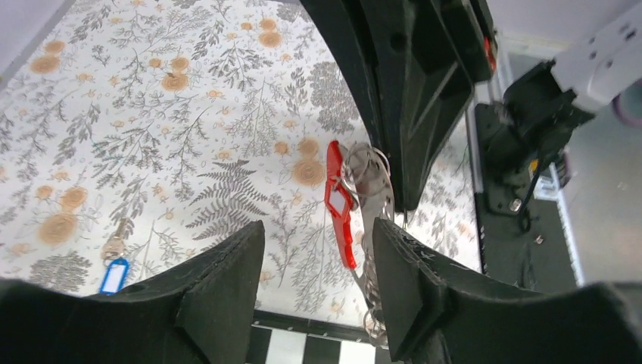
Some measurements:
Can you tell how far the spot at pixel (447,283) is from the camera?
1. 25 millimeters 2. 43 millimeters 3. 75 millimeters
3
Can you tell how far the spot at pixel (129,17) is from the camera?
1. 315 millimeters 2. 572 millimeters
2
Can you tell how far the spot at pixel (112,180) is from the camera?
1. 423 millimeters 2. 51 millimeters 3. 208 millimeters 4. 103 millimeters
1
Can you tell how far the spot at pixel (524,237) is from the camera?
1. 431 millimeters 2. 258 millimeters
1
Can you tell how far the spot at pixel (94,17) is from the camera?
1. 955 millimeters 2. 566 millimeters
2
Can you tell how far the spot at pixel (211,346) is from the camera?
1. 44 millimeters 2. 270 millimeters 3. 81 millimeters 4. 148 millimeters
3
